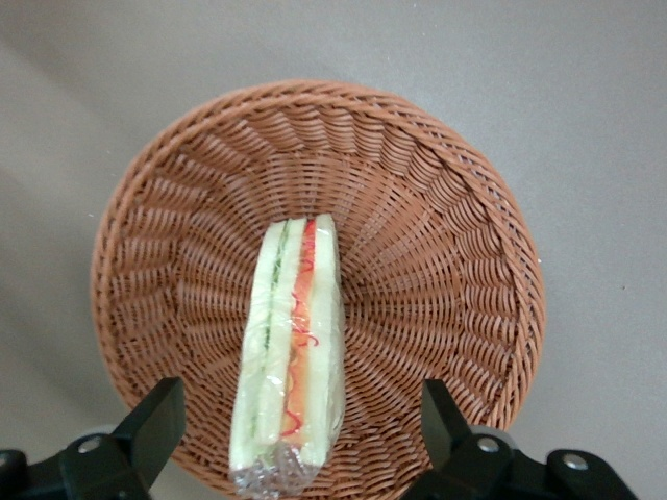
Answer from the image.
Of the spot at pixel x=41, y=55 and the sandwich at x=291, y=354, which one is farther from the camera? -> The spot at pixel x=41, y=55.
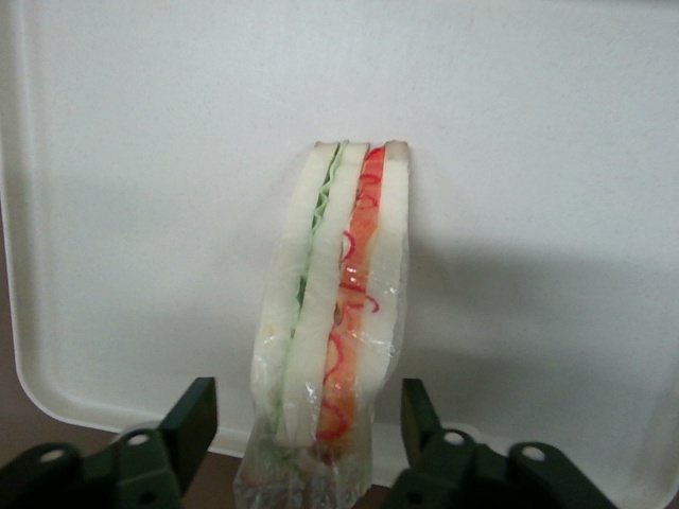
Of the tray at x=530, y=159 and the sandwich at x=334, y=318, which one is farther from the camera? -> The tray.
